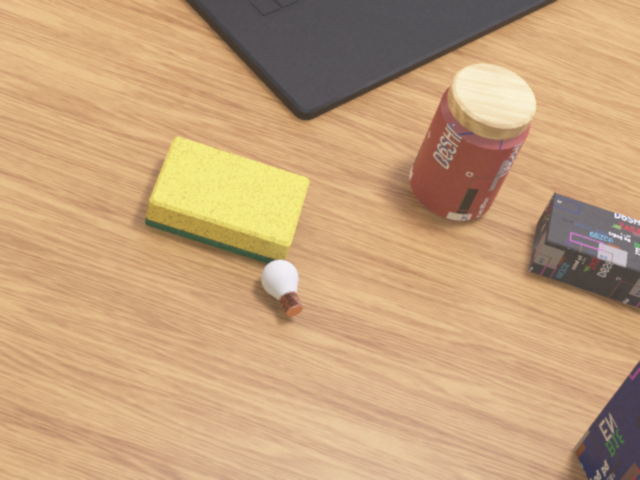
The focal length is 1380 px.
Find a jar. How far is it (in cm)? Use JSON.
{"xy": [472, 141], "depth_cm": 91.0}
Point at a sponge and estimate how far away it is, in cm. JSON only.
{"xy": [226, 201], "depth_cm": 90.6}
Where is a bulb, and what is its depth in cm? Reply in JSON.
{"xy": [282, 285], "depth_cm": 88.4}
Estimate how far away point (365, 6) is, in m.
1.07
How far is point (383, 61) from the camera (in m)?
1.04
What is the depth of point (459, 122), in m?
0.91
